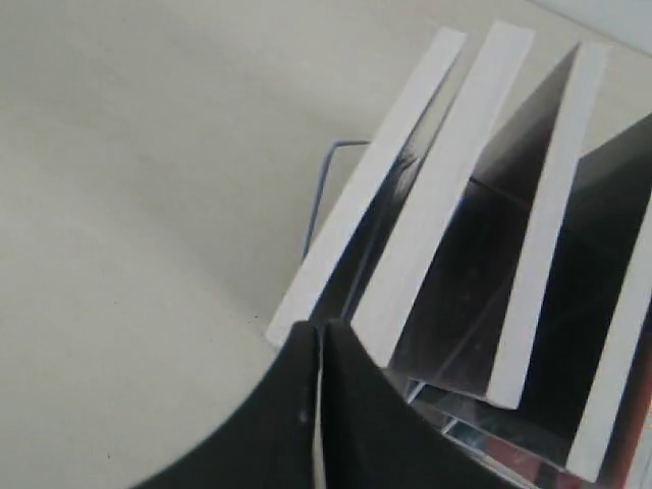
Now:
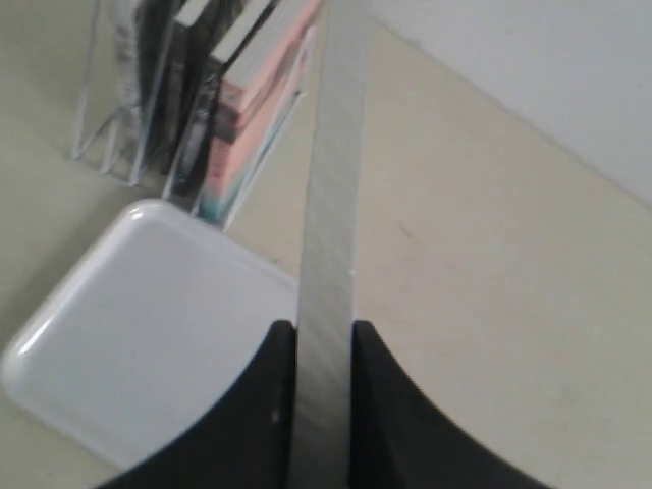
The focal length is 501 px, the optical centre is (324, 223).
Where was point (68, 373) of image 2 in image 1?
out of view
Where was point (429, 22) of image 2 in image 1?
out of view
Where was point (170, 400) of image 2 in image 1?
out of view
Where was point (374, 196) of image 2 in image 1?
out of view
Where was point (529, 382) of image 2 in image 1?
out of view
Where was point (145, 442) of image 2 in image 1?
out of view
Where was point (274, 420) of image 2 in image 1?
on the gripper
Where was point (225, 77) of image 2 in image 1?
out of view
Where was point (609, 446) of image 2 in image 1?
out of view
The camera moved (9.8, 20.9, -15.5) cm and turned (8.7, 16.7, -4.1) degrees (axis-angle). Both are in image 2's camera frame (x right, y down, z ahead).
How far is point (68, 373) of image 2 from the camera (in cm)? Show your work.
Match in image 1: out of view, so can't triangulate
Estimated depth: about 41.2 cm
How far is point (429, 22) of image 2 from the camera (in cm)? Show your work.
Match in image 1: out of view, so can't triangulate
Estimated depth: about 62.3 cm
